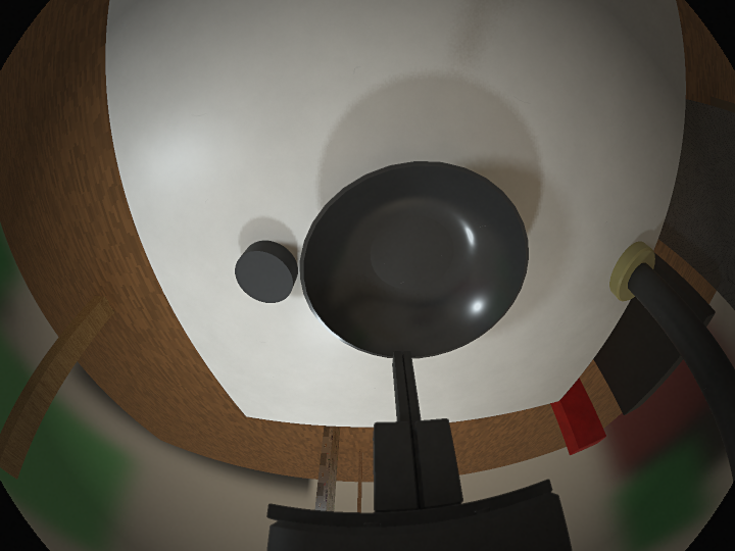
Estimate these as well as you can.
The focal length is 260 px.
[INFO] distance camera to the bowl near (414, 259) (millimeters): 235
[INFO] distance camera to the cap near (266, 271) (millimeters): 225
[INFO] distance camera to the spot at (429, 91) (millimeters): 157
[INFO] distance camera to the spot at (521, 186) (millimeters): 195
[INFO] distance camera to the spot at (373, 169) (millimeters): 195
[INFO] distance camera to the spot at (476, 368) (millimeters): 339
